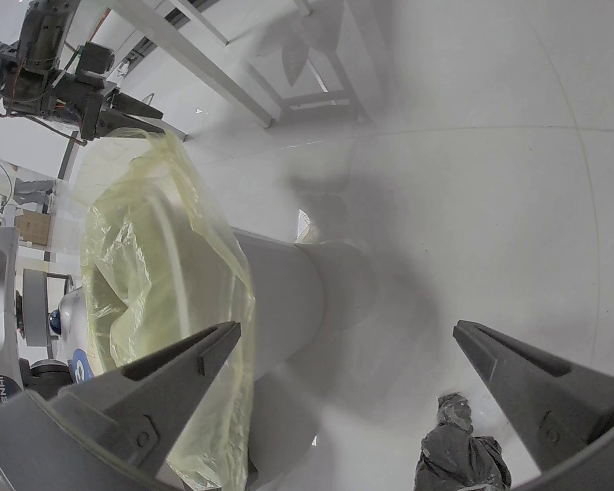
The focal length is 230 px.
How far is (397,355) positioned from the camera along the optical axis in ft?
0.94

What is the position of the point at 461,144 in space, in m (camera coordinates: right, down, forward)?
(0.215, -0.139, 0.258)

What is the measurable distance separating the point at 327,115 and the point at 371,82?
10.1 cm

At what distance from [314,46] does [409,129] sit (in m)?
0.33

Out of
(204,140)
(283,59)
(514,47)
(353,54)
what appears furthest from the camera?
(204,140)

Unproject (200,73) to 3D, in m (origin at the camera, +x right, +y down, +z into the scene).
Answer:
(-0.175, -0.254, 0.284)

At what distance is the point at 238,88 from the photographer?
34.4 centimetres

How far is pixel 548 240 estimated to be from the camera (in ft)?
0.64

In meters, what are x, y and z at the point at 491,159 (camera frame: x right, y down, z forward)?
(0.248, -0.112, 0.237)

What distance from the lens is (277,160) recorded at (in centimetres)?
41.3

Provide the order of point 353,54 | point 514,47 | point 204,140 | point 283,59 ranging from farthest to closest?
1. point 204,140
2. point 283,59
3. point 353,54
4. point 514,47

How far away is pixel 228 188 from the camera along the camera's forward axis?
1.543 feet

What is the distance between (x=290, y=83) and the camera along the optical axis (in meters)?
0.42

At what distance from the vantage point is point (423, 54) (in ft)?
0.94

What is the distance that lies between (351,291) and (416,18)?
1.770 ft

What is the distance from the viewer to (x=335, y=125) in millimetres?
360

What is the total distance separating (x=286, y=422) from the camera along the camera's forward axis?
1.193 ft

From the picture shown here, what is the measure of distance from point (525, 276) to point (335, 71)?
0.47 meters

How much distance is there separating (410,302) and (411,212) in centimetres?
12.3

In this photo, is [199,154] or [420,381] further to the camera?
[199,154]

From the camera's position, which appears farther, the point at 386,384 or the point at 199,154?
the point at 199,154

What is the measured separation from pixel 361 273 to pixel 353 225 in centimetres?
7.0
